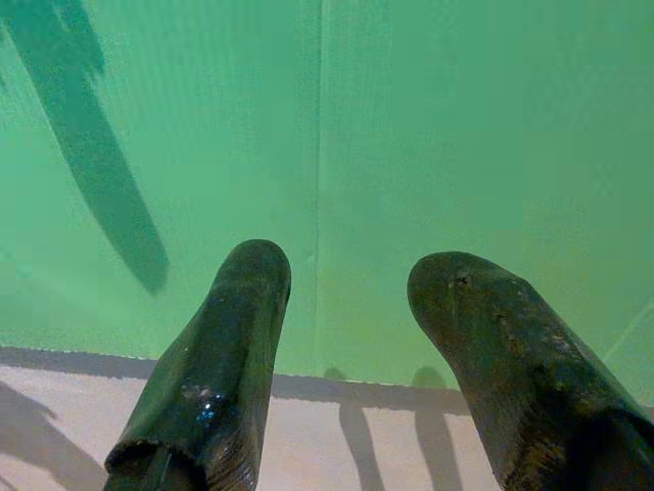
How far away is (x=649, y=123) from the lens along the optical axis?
11.9 centimetres

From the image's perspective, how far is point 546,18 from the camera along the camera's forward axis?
0.105 m

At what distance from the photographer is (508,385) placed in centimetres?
6.4

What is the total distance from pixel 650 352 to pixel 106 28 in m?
0.244

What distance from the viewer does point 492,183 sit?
5.41 inches

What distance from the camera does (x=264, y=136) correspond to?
0.446 feet

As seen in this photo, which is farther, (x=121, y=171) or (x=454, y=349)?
(x=121, y=171)

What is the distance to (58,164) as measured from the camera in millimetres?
151

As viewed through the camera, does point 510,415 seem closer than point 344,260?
Yes

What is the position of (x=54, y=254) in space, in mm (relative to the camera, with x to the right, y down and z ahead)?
(-124, 7, 184)

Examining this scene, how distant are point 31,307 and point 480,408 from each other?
9.16 inches

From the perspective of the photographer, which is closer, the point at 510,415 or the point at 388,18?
the point at 510,415

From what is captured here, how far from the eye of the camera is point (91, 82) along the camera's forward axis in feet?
0.426

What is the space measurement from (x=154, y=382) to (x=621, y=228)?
0.504 ft

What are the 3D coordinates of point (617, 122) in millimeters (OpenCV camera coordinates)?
(85, -34, 120)

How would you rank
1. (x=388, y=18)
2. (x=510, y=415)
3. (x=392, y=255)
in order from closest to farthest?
(x=510, y=415)
(x=388, y=18)
(x=392, y=255)

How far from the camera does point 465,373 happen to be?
0.078 meters

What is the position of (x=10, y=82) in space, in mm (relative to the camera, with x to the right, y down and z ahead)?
(-103, -51, 133)

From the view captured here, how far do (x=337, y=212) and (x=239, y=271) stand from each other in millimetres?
77

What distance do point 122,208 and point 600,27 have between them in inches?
6.58

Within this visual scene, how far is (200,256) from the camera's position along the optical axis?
0.571 ft

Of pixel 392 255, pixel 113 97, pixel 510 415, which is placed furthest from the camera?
pixel 392 255

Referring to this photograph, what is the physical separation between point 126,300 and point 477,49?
0.603 ft
